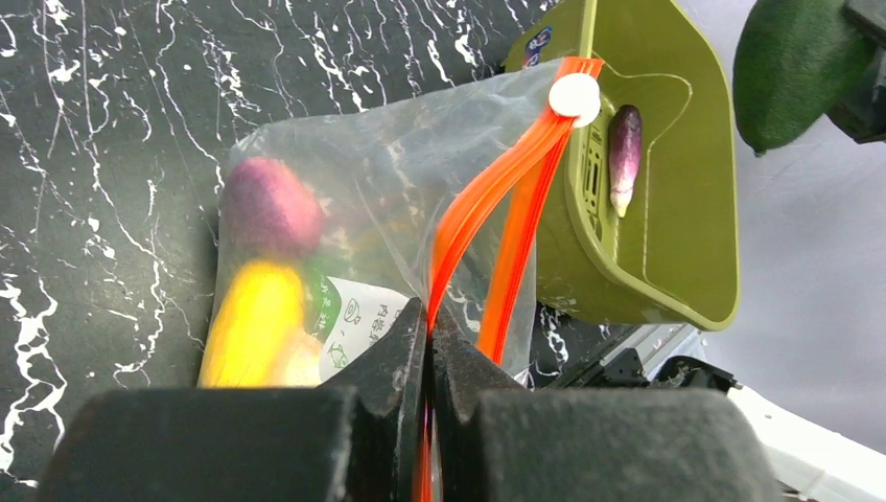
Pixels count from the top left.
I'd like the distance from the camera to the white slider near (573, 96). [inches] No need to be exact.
Somewhere near 5 inches.

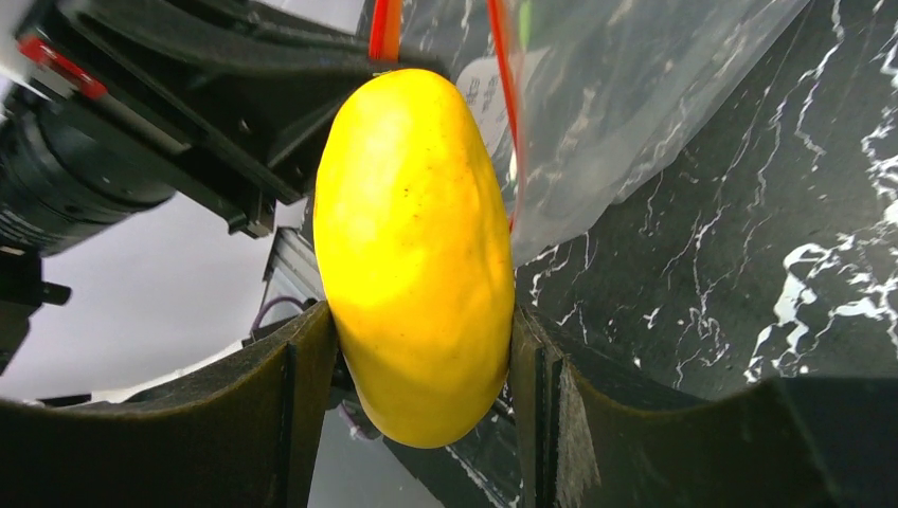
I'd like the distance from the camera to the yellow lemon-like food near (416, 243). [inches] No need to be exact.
Somewhere near 4 inches.

